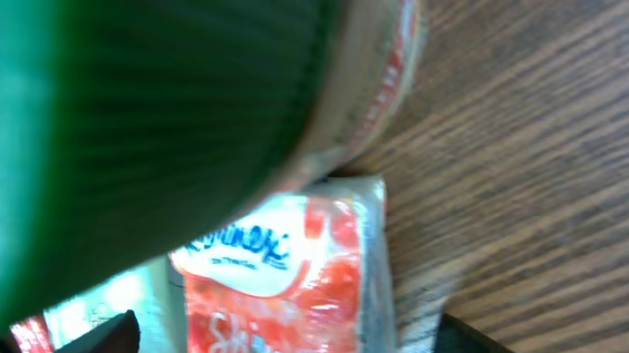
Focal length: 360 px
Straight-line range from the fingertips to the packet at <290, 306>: 16 millimeters.
